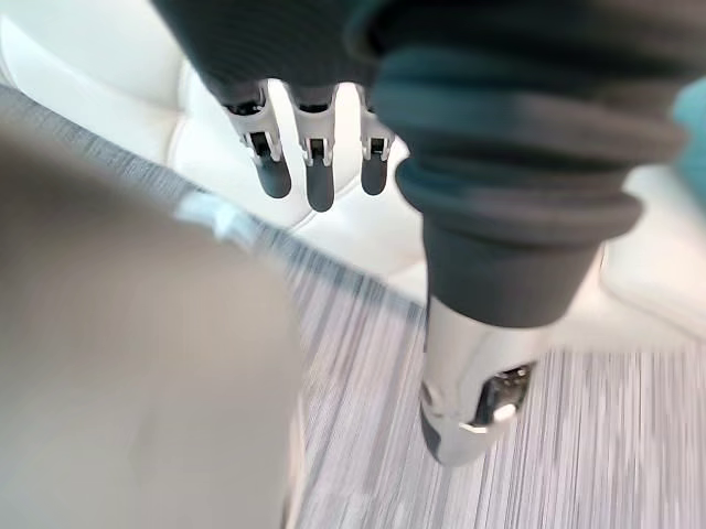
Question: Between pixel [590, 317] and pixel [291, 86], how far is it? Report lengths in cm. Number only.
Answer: 59.3

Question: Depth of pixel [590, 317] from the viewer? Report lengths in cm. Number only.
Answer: 51.7

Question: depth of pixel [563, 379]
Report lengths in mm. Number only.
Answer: 1043

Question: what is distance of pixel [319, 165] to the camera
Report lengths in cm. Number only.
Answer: 16.2

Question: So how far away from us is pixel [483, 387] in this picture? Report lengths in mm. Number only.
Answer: 65

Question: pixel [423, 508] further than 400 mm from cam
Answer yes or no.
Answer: Yes

